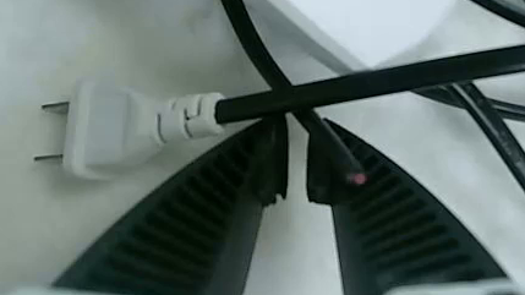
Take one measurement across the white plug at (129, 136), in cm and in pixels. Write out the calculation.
True size ~ 1.9 cm
Endpoints: (126, 170), (135, 91)
Apparent size = sqrt((135 - 126)**2 + (170 - 91)**2) = 80 px
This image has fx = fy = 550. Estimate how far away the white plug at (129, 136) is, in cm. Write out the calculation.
Depth = focal length * true size / apparent size = 550 * 1.9 / 80 = 13.1 cm
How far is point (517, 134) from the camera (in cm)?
13.6
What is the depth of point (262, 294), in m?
0.131
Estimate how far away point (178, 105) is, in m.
0.121
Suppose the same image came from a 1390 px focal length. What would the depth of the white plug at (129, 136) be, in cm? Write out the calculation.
Depth = focal length * true size / apparent size = 1390 * 1.9 / 80 = 33.0 cm
